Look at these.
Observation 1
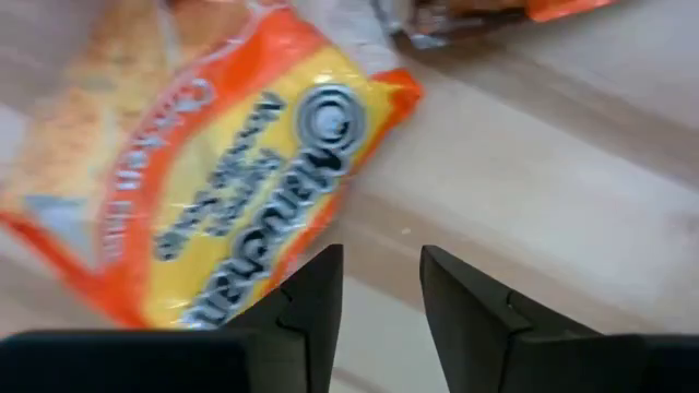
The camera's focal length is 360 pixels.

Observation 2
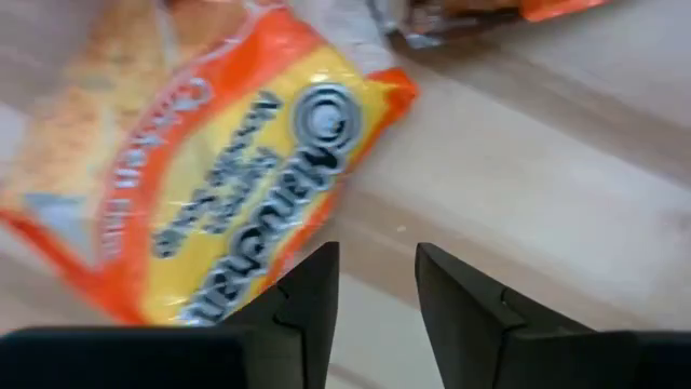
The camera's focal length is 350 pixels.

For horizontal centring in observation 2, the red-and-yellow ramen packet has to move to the right.
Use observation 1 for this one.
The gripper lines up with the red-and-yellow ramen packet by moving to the left.
